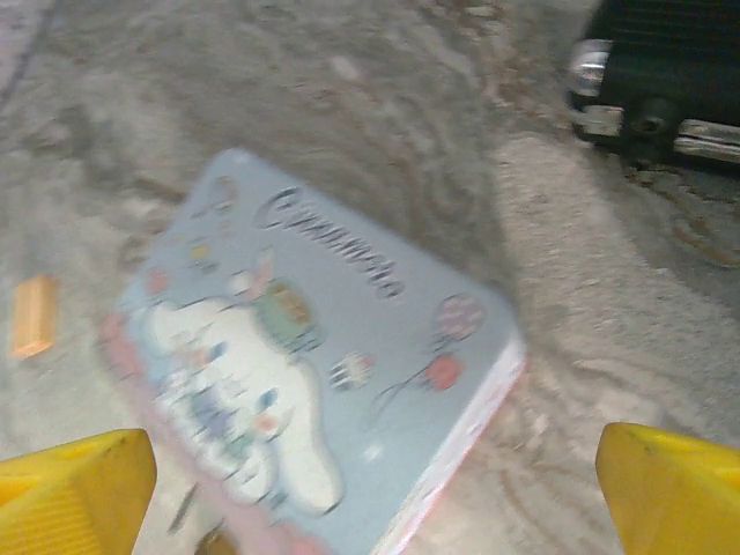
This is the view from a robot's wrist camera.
Would tapping the tan wooden block at pixel column 32, row 313 from the right move it closer to the middle of the image?
Answer:
no
Moving the tan wooden block at pixel column 32, row 313 away from the photo's centre by pushing: which side is the pusher on, left or right?
Answer:
right
